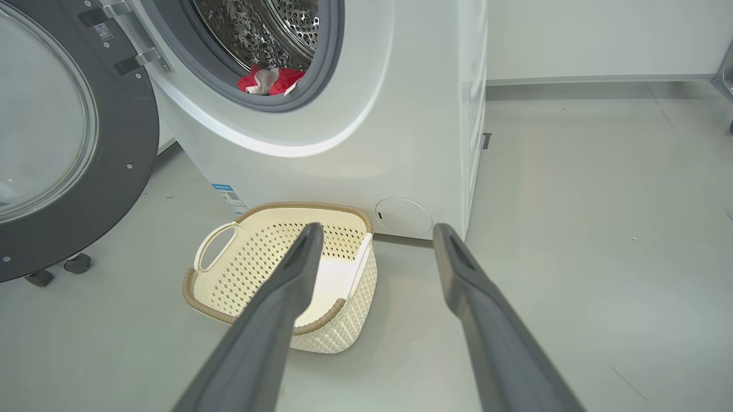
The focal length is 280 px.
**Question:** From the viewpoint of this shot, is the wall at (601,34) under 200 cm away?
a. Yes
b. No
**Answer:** a

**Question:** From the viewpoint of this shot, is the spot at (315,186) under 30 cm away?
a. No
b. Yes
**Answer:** a

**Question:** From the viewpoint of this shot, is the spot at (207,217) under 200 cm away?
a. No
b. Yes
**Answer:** b

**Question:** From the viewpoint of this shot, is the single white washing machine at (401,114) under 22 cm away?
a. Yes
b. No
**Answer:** b

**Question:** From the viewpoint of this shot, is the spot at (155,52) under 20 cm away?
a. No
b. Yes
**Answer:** a

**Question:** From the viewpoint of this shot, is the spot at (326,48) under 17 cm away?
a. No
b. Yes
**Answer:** a

